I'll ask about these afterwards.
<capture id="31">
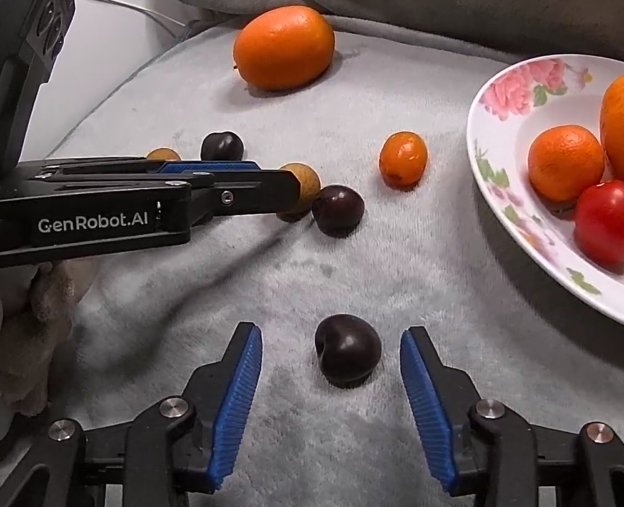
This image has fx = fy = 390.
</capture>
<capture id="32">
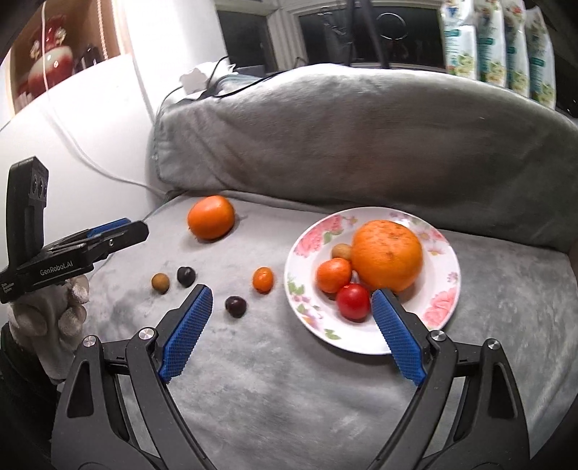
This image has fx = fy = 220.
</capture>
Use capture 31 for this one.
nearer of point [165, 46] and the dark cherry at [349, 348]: The dark cherry at [349, 348]
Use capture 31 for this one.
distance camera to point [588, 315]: 0.121 m
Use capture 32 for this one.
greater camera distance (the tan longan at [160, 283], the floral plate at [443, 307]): The tan longan
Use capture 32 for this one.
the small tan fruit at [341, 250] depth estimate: 0.232 m
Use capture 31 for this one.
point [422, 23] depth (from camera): 0.262 m
